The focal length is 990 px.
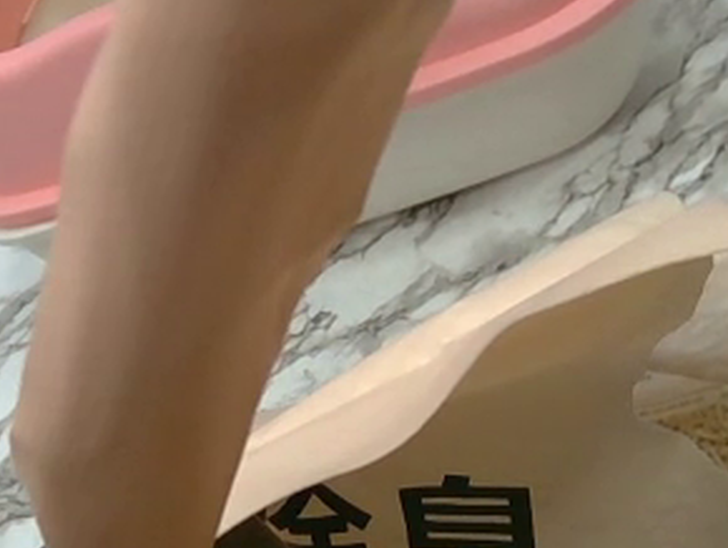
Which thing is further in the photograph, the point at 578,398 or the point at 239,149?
the point at 578,398

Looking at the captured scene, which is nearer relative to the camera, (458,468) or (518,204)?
(458,468)

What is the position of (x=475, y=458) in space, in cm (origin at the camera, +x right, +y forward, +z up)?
(1.5, 13.5, -2.5)

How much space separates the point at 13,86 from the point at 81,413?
0.380 metres

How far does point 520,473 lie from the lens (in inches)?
5.38

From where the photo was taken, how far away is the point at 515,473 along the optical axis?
5.37 inches

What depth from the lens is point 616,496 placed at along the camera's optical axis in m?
0.140

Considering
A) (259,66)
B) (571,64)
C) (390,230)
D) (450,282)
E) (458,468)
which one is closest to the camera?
(259,66)

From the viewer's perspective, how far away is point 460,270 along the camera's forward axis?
1.445 ft

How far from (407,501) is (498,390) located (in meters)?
0.019

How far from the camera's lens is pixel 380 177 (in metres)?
0.437

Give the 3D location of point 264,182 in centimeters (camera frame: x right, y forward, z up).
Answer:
(-0.6, 6.2, 0.6)

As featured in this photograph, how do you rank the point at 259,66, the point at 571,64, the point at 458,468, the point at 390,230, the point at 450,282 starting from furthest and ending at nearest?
the point at 390,230 > the point at 450,282 > the point at 571,64 > the point at 458,468 > the point at 259,66

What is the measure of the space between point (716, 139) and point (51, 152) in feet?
0.928

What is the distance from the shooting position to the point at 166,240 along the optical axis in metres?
0.062

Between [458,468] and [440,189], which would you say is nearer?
[458,468]

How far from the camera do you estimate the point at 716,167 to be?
416 millimetres

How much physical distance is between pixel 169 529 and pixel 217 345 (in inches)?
0.70

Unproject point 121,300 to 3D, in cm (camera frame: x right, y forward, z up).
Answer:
(-1.6, 6.3, -0.2)

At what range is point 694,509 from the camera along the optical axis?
0.141m

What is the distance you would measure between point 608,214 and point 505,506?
30.4 cm

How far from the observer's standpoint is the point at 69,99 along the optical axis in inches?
16.34

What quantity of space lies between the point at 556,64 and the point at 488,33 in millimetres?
30
